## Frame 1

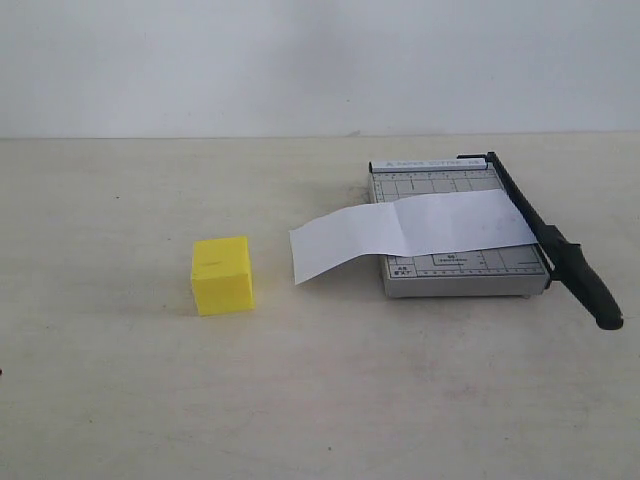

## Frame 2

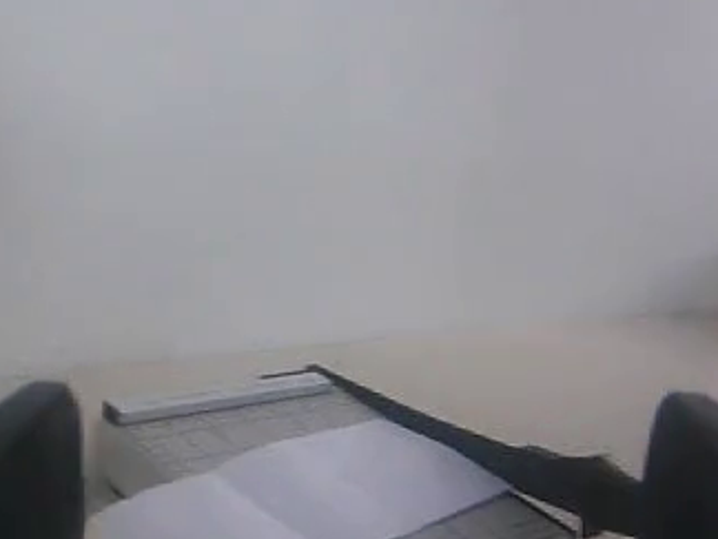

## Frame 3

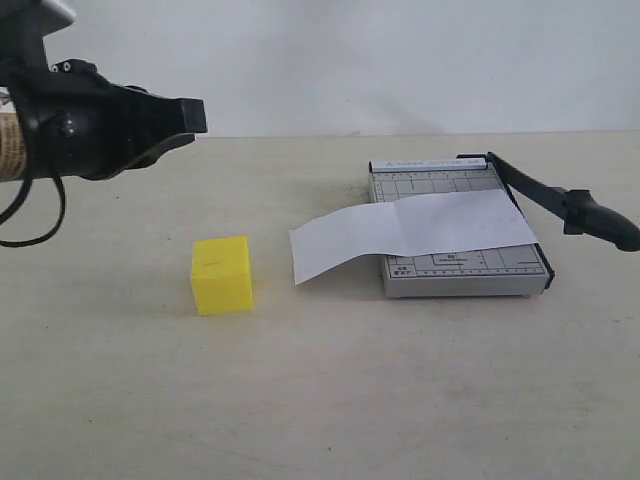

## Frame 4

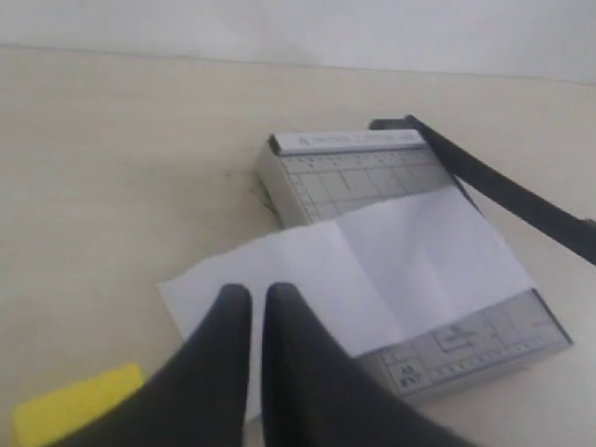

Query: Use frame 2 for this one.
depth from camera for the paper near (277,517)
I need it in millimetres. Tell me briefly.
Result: The depth is 564 millimetres.
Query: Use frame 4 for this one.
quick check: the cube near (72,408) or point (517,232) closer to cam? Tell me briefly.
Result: The cube near (72,408) is closer.
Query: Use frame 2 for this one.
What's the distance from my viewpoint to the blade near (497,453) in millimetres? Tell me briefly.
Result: Looks like 662 millimetres.
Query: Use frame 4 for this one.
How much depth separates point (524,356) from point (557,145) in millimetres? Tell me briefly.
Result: Around 298 millimetres deeper.
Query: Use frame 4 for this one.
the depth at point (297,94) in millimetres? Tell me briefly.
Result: 581 millimetres from the camera.
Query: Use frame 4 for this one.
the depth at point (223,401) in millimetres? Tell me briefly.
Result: Maybe 72 millimetres.
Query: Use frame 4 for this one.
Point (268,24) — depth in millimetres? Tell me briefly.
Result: Somewhere near 550 millimetres.
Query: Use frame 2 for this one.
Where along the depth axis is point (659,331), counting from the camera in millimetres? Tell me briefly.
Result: That's 1188 millimetres.
